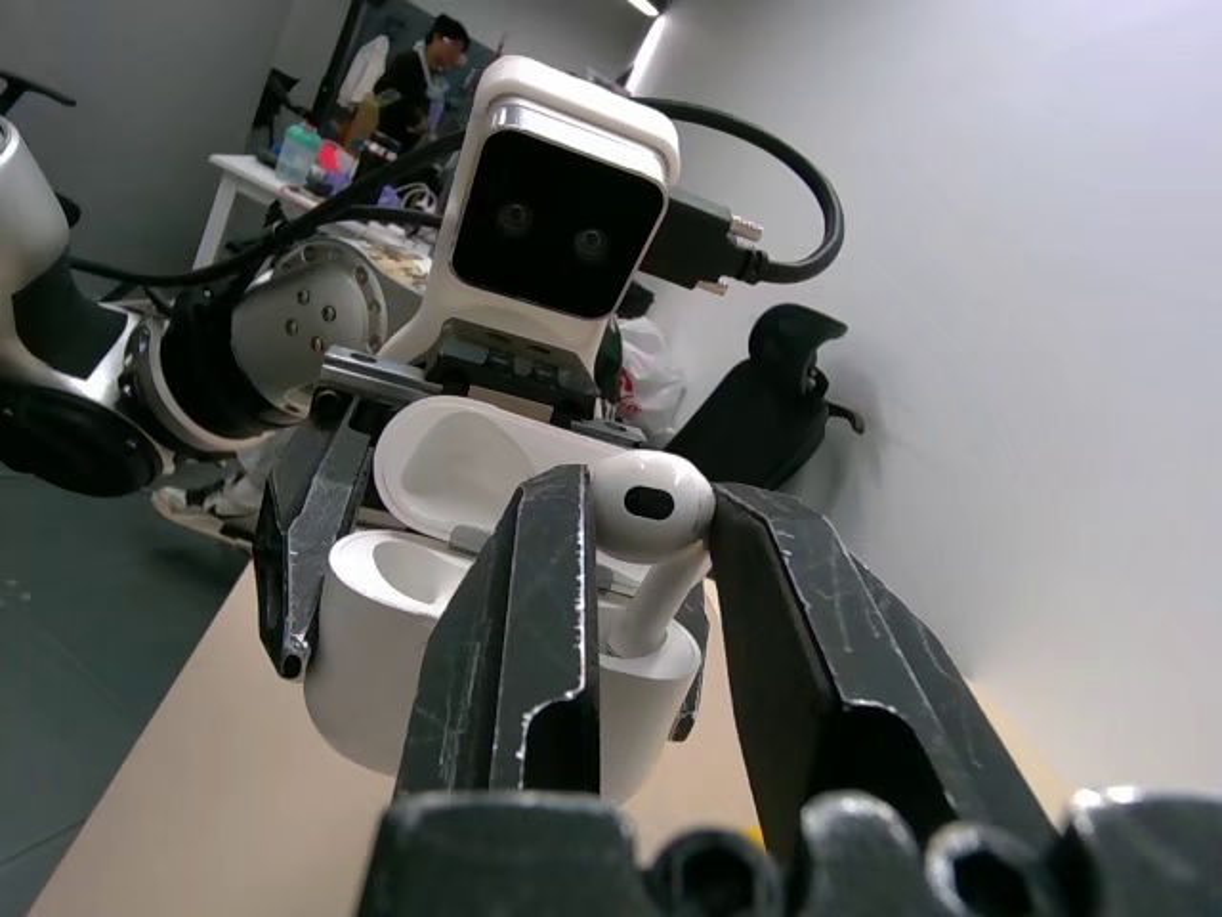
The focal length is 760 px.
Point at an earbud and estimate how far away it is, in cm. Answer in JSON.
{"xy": [655, 501], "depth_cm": 9.6}
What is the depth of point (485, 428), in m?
0.143
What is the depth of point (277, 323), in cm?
26.3
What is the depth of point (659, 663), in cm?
11.2
